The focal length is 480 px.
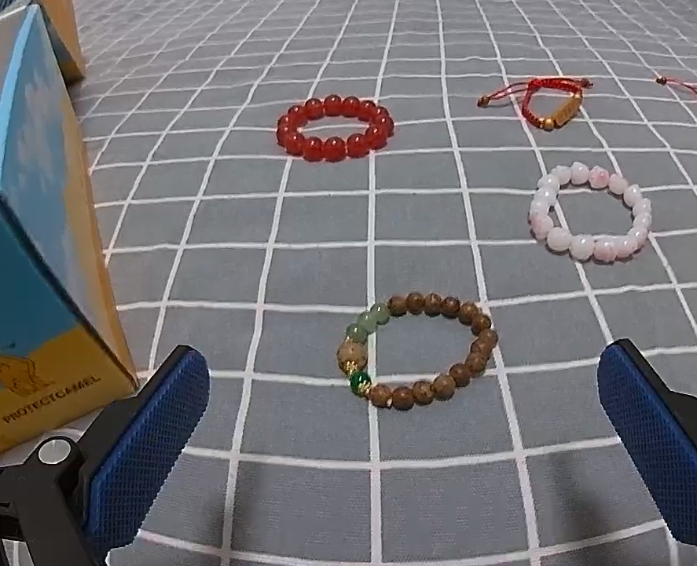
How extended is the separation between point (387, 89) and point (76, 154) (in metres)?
0.228

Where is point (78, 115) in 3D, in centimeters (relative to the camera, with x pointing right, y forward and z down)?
(-24.3, 36.0, -13.8)

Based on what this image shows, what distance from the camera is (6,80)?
0.156 m

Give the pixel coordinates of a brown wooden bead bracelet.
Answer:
(422,350)

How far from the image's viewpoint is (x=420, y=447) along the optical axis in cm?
16.3

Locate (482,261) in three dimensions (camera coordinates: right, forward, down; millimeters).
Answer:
(63, 222, -9)

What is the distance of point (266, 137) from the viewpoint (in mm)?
306

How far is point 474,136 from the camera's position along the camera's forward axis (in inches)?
11.25

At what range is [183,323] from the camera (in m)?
0.215

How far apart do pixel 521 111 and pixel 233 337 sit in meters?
0.236

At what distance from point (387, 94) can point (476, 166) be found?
106mm

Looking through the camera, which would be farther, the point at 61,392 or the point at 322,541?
the point at 61,392

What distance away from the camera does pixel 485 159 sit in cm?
26.9

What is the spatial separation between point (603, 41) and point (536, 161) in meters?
0.265

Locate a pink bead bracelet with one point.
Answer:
[590,212]

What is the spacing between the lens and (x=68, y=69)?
0.393 m

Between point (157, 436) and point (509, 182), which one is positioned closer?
point (157, 436)

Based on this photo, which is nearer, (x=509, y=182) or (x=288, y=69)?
(x=509, y=182)

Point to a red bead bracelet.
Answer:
[335,127]

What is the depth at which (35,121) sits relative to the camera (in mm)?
177
